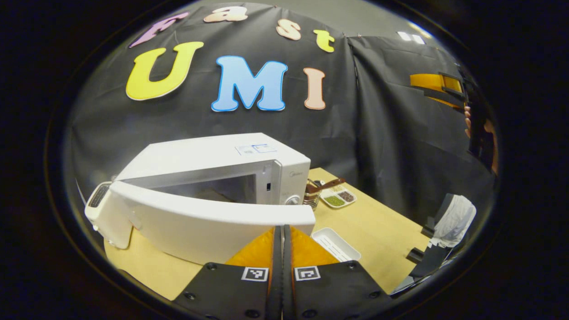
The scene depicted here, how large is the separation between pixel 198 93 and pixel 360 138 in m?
1.038

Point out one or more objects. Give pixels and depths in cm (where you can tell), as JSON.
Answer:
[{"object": "white toaster", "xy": [95, 202]}, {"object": "white box-shaped microwave oven", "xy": [209, 159], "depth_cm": 28.0}, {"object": "white microwave door", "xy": [204, 223], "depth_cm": 12.1}, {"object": "pale wooden bench", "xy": [377, 227], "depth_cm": 42.4}, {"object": "small metal rack", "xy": [312, 198], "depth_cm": 48.7}, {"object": "white rectangular tray", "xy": [336, 243], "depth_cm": 35.6}]

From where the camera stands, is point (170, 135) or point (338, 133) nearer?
point (170, 135)

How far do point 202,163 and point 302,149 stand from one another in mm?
656

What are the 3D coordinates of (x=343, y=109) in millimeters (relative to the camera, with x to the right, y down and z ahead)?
(412, -397, 904)

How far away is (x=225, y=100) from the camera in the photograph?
549 millimetres

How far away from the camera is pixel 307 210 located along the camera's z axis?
155mm

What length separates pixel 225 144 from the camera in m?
0.382

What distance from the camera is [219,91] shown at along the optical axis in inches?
20.31

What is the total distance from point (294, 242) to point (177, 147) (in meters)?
0.415

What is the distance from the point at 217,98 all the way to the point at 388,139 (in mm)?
1010

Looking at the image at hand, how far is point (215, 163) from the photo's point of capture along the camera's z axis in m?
0.266

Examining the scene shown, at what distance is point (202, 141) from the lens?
404 millimetres

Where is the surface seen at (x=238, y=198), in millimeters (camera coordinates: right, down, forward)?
(-145, 138, 433)

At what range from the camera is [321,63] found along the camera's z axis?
28.73 inches

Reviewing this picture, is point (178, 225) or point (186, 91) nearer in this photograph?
point (178, 225)

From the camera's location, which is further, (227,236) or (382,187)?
(382,187)

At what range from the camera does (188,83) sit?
41.6cm
